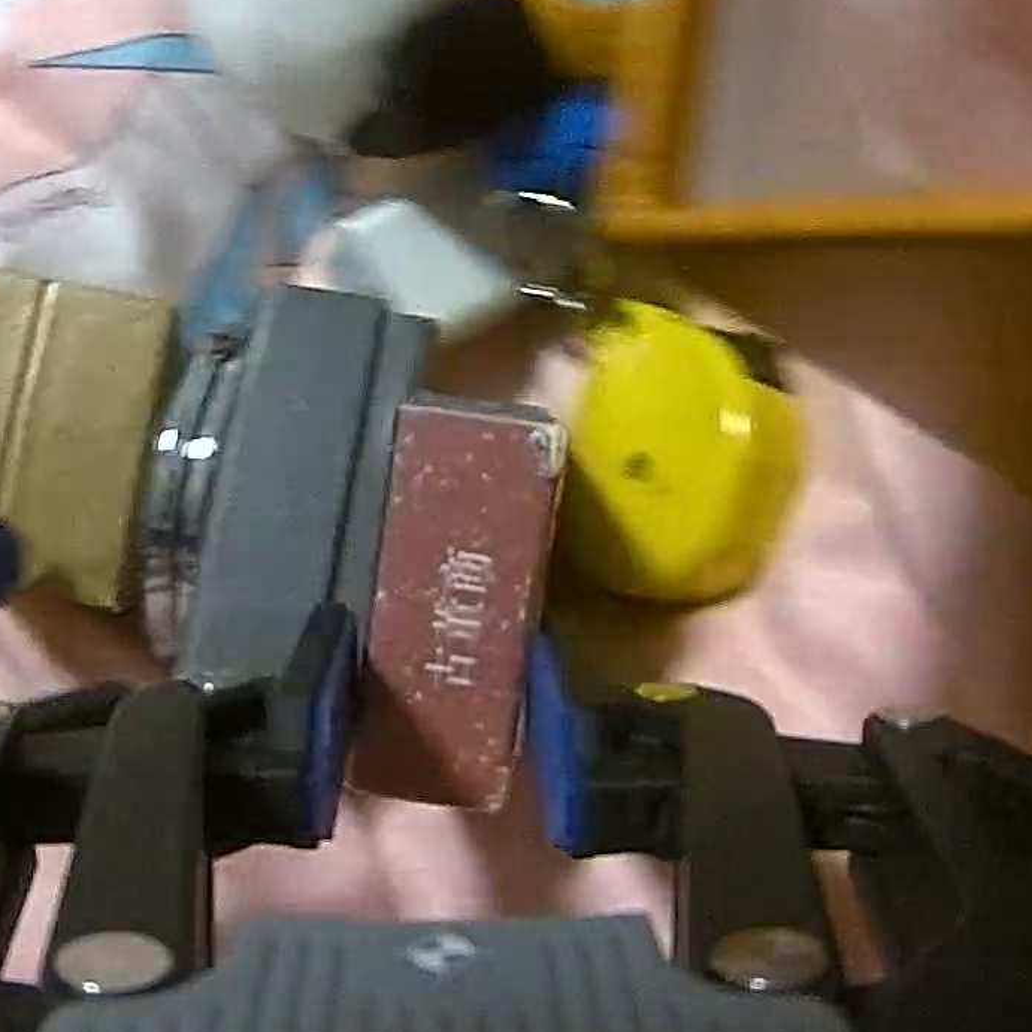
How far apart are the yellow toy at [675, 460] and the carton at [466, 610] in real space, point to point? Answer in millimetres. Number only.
68
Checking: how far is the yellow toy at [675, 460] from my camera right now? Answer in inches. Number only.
7.9
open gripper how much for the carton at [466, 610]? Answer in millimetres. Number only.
22
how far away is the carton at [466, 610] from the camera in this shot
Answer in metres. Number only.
0.148
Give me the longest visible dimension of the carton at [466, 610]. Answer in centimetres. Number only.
5.5
